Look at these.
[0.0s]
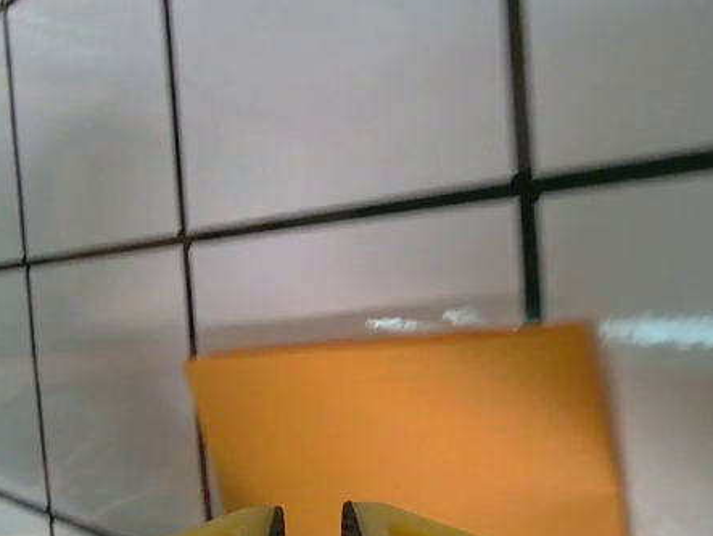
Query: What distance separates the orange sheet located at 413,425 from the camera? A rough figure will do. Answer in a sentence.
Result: In this image, the depth of the orange sheet located at 413,425 is roughly 5 inches.
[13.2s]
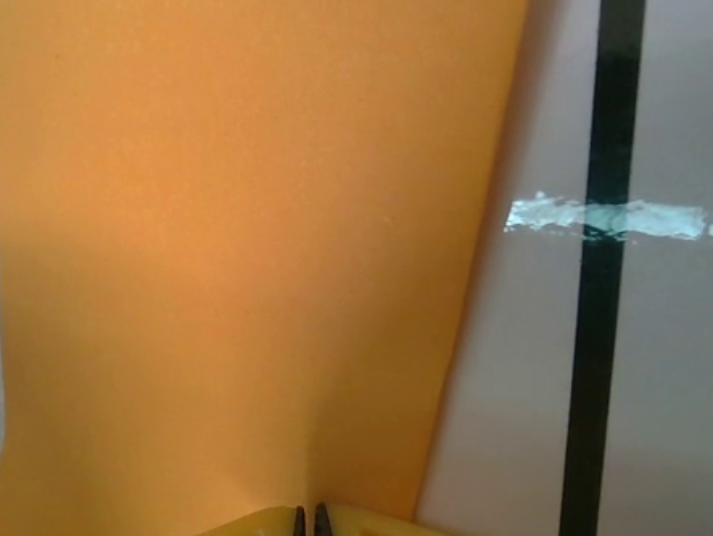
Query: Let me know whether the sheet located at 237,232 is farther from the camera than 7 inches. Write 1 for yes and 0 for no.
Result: 0
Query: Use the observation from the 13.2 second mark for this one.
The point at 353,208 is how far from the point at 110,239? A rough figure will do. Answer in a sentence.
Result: A straight line from the point at 110,239 to the point at 353,208 would be 2 inches long.
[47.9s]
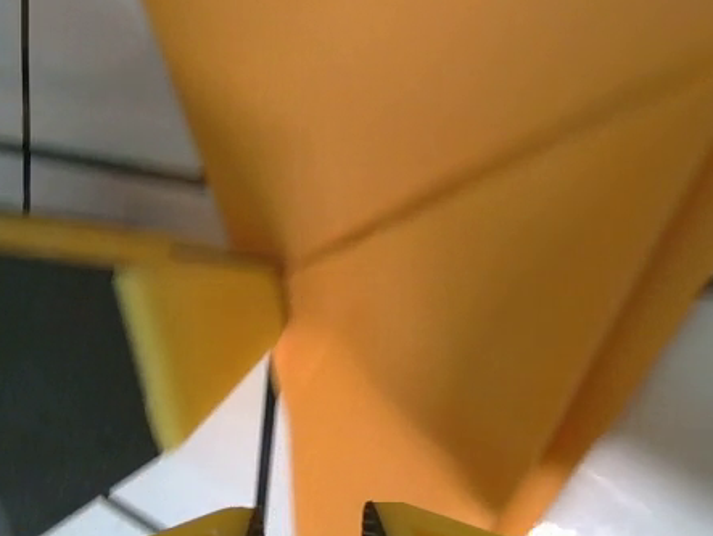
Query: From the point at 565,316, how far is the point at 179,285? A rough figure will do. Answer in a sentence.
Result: The distance separating the point at 565,316 and the point at 179,285 is roughly 3 inches.
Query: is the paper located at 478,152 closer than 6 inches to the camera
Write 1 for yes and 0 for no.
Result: 1
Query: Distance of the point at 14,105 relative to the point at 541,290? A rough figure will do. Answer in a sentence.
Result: The actual distance between the point at 541,290 and the point at 14,105 is close to 6 inches.
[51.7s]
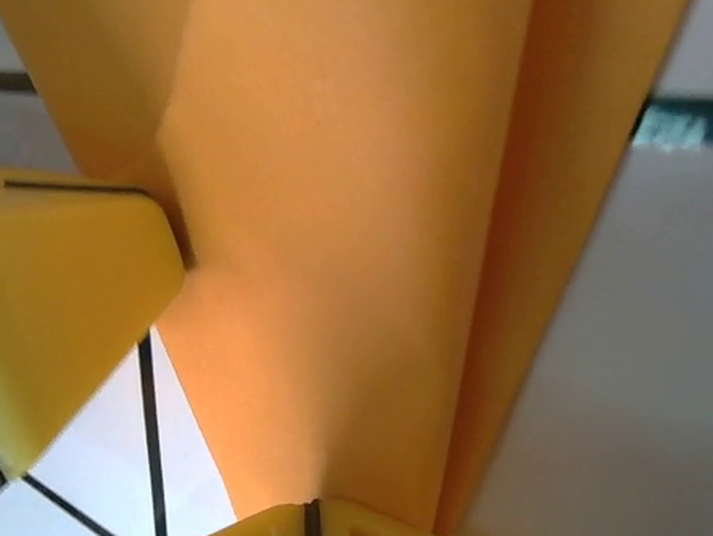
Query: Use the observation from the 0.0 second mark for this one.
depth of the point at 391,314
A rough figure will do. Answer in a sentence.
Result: Along the camera's viewing axis, the point at 391,314 is 5 inches out.
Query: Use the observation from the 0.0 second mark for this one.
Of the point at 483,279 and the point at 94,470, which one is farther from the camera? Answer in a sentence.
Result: Of the point at 94,470 and the point at 483,279, the one sitting further away is the point at 94,470.
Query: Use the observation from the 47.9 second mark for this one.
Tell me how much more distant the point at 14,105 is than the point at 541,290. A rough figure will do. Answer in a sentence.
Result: The point at 14,105 sits deeper in the scene than the point at 541,290, by 3 inches.
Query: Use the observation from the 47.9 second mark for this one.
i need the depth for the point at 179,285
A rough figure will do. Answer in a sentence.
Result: The point at 179,285 lies at roughly 4 inches from the camera.
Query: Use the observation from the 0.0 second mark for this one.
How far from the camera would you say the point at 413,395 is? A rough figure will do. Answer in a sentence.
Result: Measured from the camera, the point at 413,395 is 5 inches away.
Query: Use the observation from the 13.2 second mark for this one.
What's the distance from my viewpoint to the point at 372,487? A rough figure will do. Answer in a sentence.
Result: The distance between the lens and the point at 372,487 is 3 inches.
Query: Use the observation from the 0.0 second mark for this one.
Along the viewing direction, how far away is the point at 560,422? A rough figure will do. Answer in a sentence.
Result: In camera coordinates, the point at 560,422 has a depth of 5 inches.
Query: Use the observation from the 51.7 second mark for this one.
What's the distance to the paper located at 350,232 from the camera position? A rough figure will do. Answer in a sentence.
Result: The paper located at 350,232 sits 3 inches from the camera.
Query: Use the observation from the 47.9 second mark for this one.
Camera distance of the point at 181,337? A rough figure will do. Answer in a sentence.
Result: The point at 181,337 appears at a camera distance of 4 inches.
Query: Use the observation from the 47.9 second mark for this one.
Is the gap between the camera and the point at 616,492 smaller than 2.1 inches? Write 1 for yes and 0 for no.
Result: 0
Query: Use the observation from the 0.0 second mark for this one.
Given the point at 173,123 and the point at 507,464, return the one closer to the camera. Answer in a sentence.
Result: Of the point at 173,123 and the point at 507,464, the lower depth value goes to the point at 507,464.
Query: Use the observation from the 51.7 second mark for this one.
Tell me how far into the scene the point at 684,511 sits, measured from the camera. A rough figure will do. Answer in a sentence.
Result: The scene depth at the point at 684,511 is 3 inches.
